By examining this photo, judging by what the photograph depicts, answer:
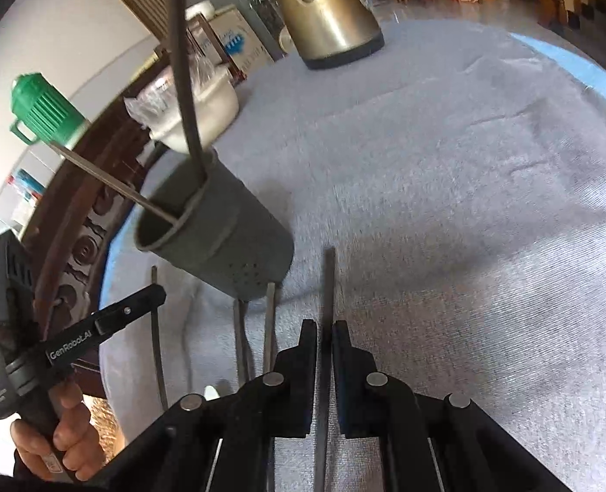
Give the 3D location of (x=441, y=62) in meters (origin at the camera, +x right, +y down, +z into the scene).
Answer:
(0.182, -0.255, 0.264)

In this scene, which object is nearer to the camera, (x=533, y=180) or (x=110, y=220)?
(x=533, y=180)

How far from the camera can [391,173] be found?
21.1 centimetres

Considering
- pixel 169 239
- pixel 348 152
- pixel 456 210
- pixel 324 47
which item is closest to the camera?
pixel 169 239

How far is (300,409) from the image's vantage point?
0.215ft

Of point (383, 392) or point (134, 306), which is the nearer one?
point (383, 392)

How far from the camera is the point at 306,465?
0.423 ft

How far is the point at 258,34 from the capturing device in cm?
193.8

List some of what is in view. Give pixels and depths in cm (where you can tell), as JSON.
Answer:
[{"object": "dark utensil handle", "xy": [329, 280], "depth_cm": 18.9}, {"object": "green jug", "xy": [44, 111]}]

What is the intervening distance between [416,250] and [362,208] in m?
0.059

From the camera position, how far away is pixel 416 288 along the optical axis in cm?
15.6

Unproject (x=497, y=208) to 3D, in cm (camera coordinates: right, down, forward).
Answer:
(13.6, -2.9, 15.1)

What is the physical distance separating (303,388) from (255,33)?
2.797m

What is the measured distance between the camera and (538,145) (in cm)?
15.0

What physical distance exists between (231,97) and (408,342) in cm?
45.9

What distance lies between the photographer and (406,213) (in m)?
0.186

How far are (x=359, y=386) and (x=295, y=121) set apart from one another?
0.330m

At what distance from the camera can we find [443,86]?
0.238 m
